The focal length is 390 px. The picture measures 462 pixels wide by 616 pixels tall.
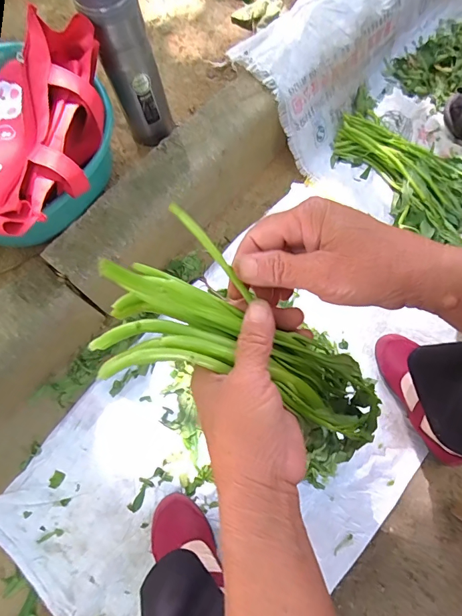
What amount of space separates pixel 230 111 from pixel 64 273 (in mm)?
378

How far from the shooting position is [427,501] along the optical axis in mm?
626

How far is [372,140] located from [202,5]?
42.0cm

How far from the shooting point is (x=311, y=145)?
2.534 feet

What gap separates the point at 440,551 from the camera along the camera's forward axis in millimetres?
607

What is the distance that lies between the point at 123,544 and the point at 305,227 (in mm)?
604

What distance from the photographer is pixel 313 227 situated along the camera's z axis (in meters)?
0.232

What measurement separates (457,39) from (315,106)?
1.458 feet

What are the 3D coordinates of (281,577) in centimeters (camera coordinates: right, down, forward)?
(2.6, 13.8, 19.6)

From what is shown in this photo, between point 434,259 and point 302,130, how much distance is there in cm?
61.4

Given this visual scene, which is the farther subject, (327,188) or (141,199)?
(327,188)

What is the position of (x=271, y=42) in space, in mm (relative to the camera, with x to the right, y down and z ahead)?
(73, -460, 694)

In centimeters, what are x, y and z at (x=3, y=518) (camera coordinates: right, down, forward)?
(-35.2, 32.8, 62.2)

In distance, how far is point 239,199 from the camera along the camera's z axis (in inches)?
30.64

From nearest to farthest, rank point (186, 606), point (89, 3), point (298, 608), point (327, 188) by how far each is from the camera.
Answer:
1. point (298, 608)
2. point (186, 606)
3. point (89, 3)
4. point (327, 188)

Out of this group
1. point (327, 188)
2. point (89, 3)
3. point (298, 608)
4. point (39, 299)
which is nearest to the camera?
point (298, 608)

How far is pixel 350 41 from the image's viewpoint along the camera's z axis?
0.730 metres

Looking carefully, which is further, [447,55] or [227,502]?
[447,55]

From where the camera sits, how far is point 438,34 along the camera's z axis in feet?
2.960

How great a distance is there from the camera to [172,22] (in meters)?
0.769

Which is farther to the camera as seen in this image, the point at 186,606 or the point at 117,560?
the point at 117,560

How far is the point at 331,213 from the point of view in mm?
230

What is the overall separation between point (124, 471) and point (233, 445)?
495mm
